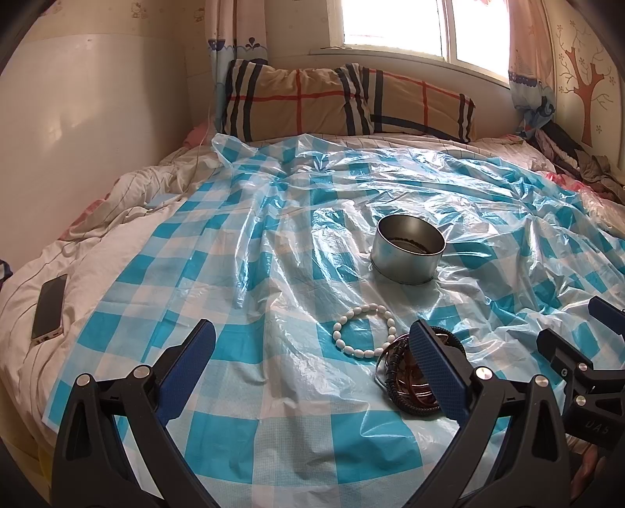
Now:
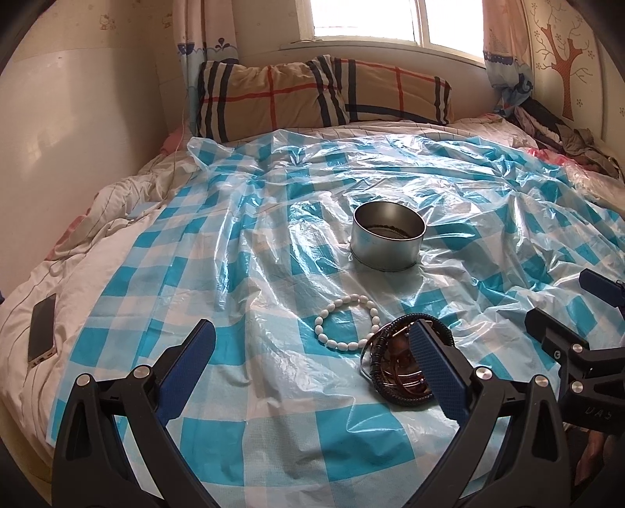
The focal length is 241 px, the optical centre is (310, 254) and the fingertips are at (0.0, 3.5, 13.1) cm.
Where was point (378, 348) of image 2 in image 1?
[395, 358]
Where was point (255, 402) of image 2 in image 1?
[270, 401]
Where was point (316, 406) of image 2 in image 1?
[332, 409]
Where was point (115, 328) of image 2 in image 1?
[128, 315]
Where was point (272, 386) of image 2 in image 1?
[290, 387]
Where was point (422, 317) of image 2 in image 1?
[438, 331]
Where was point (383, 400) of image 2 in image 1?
[396, 408]
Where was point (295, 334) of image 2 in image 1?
[314, 338]
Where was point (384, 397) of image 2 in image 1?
[397, 405]
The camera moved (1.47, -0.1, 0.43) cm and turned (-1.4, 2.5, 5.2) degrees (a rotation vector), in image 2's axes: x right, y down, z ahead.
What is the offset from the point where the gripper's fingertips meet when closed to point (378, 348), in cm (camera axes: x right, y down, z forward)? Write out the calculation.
Same point in image 1: (395, 358)
Lens distortion: too large to triangulate
Depth ~ 17.5 cm
Right of the camera ~ 5.3 cm
Down from the camera ~ 7.5 cm
Offset = (right, down, depth) - fingertips = (5.3, 7.5, 17.5) - (0.0, 3.5, 13.1) = (5.3, 4.0, 4.4) cm
Is that point where the fingertips would close? no
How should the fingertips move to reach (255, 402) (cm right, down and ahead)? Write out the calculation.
Same point in image 1: (270, 401)
Lens distortion: too large to triangulate
Depth ~ 15.8 cm
Right of the camera ~ -4.3 cm
Down from the camera ~ 11.5 cm
Offset = (right, down, depth) - fingertips = (-4.3, 11.5, 15.8) - (0.0, 3.5, 13.1) = (-4.3, 8.0, 2.7) cm
Is that point where the fingertips would close? no
